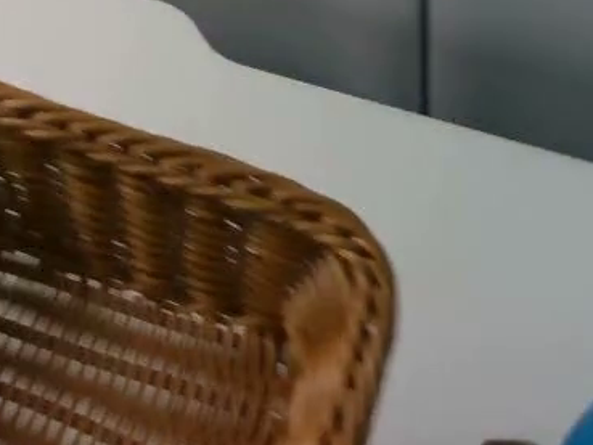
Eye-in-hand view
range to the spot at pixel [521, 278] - 0.497 meters.
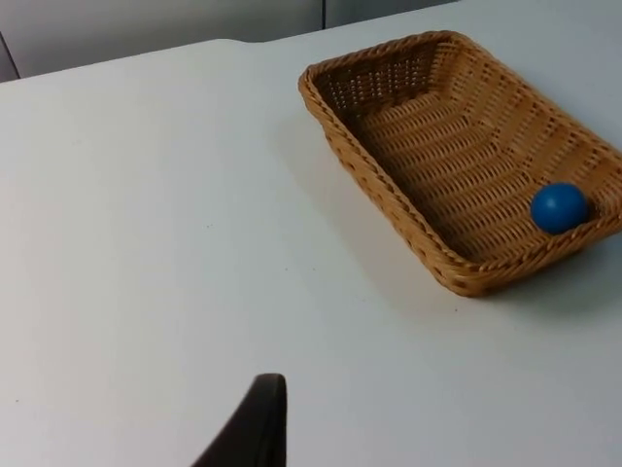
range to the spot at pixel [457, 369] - 0.450 meters.
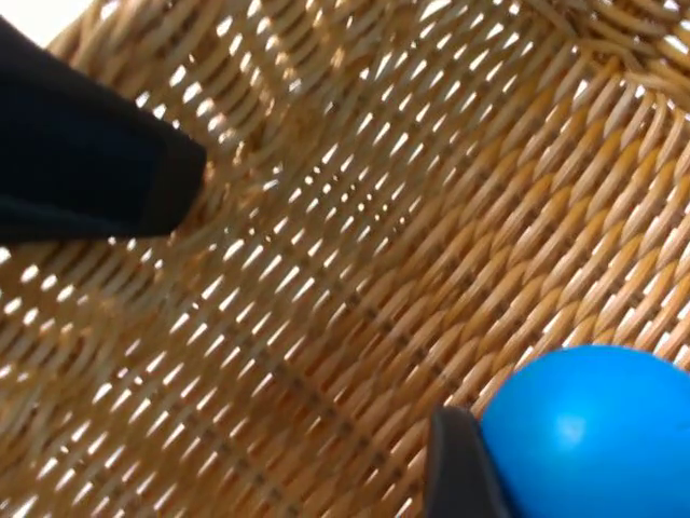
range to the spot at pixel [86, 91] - 0.131 meters.
